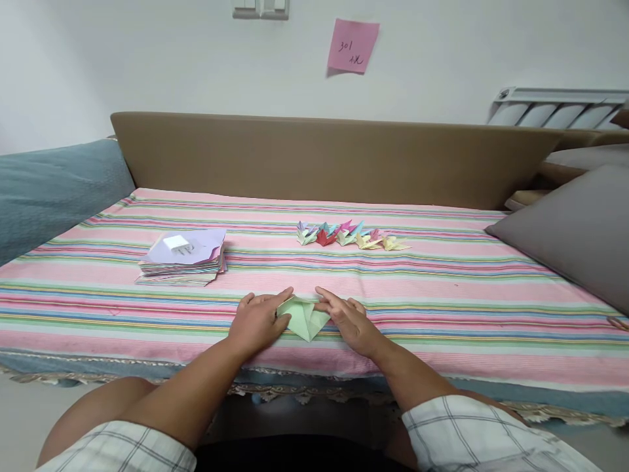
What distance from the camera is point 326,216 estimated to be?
64.6 centimetres

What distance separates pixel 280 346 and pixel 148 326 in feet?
0.724

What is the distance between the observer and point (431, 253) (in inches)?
23.48

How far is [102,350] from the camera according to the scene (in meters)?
0.296

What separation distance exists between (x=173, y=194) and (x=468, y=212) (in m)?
1.138

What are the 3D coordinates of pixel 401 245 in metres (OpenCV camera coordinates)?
(0.223, 0.034, 0.596)

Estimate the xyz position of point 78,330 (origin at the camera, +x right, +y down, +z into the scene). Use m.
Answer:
(-0.389, 0.207, 0.290)

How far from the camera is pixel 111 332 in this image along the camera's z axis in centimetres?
29.4

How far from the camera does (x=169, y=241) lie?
38.6cm

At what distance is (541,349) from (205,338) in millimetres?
530

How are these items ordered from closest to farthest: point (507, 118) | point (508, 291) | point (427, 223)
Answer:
point (508, 291) → point (427, 223) → point (507, 118)

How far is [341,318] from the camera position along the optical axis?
29.2cm

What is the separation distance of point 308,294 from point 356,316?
0.372 feet

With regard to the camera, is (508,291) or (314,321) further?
(508,291)

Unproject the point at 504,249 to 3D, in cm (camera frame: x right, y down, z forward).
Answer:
(51.0, 5.0, 66.3)

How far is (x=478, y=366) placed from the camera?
0.362 metres

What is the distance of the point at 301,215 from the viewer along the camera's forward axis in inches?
24.11

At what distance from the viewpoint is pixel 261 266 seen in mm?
466

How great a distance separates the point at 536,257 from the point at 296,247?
0.633m

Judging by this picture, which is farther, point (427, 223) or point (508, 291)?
point (427, 223)

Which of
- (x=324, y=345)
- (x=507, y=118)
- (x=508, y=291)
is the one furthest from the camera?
(x=507, y=118)

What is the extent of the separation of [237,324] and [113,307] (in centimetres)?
23.8

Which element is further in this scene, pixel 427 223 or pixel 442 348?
pixel 427 223
